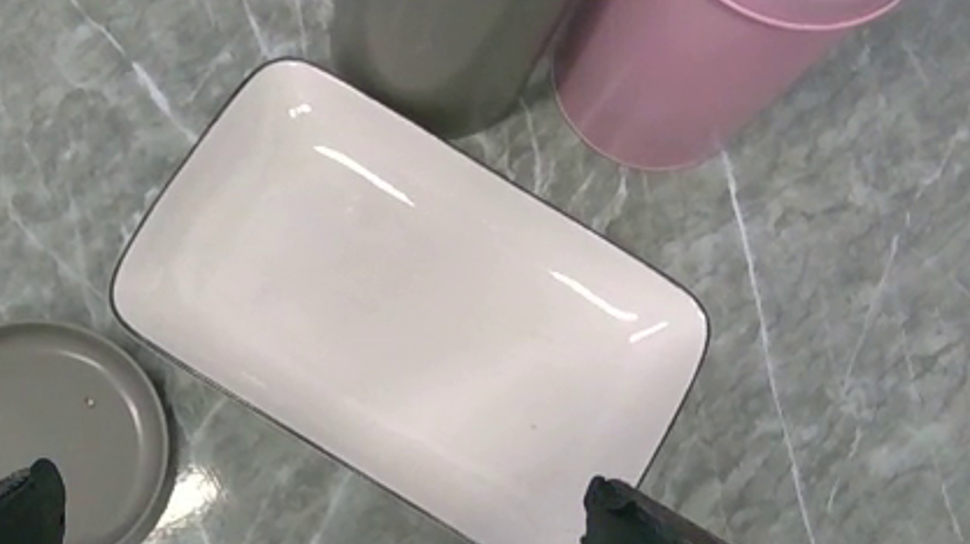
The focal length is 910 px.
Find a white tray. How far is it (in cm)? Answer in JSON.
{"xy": [368, 287], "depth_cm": 43.3}
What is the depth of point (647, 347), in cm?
43.2
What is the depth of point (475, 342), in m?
0.43
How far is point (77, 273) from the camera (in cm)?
43.4
